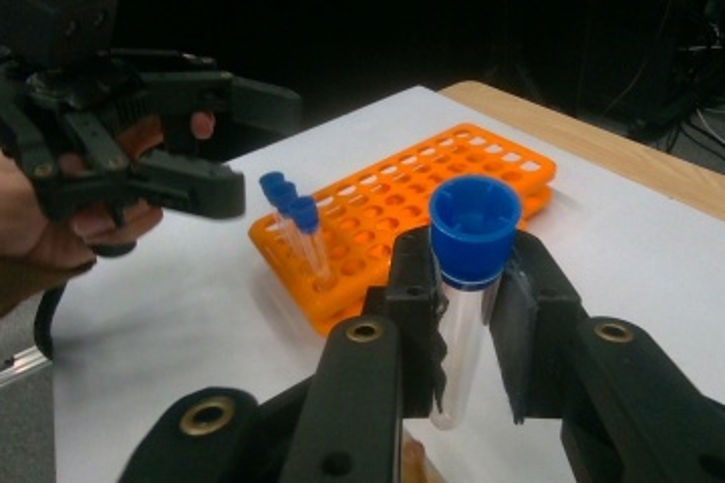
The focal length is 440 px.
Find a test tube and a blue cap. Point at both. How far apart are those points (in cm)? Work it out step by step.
Test tube: pixel (303, 206), depth ~ 25.6 cm
Blue cap: pixel (476, 206), depth ~ 7.6 cm
Offset in the image plane ~ 7.9 cm
Depth offset = 25.6 - 7.6 = 18.0 cm
Straight-line distance = sqrt(offset in the image plane**2 + depth offset**2) = sqrt(7.9**2 + 18.0**2) = 19.7 cm
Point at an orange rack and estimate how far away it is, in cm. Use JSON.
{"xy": [371, 206], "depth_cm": 36.1}
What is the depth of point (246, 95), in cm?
25.1
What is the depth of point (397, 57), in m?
1.276
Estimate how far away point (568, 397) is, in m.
0.075
